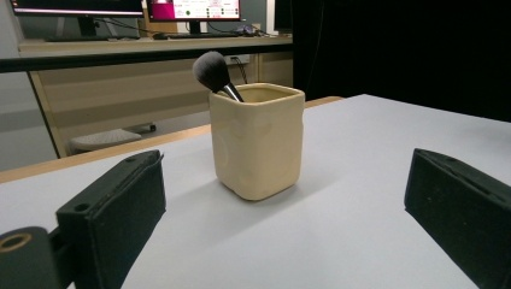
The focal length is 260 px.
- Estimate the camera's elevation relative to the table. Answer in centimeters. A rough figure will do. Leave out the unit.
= 17
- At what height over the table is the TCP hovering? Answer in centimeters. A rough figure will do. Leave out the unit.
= 12
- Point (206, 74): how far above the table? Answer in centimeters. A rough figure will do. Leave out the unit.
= 13
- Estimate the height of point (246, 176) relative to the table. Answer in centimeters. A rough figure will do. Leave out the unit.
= 4
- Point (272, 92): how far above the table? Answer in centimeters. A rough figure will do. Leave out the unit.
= 10
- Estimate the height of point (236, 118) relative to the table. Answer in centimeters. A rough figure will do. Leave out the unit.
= 10
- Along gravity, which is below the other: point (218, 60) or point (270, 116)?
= point (270, 116)
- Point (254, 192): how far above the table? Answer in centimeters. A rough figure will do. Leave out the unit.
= 2
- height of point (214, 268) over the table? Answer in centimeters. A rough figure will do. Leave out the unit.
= 0
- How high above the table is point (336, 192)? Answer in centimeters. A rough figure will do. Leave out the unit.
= 0
